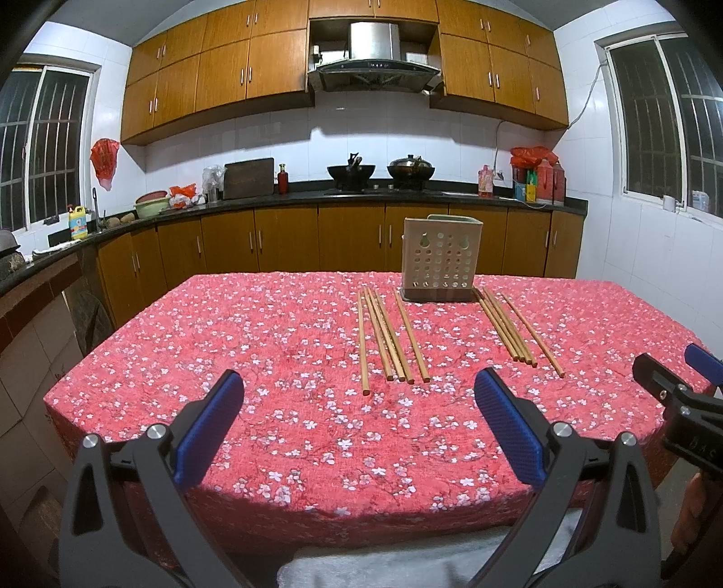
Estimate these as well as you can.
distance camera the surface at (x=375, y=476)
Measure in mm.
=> 178 mm, roughly.
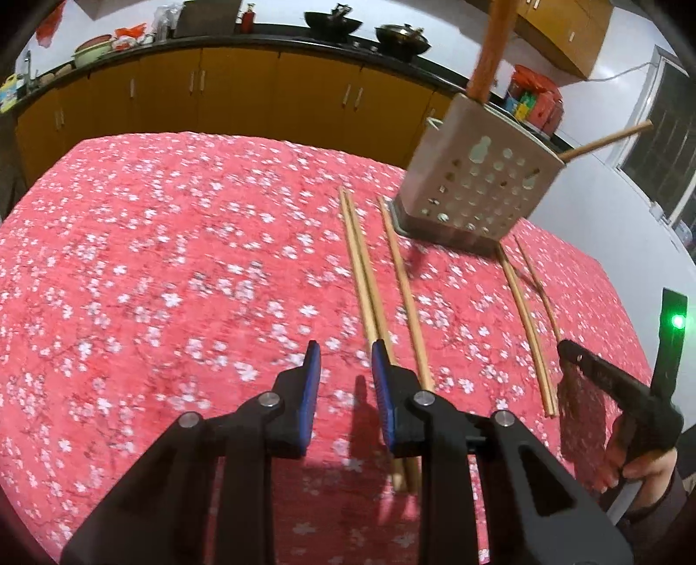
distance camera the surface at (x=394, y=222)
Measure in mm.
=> 255 mm, roughly.
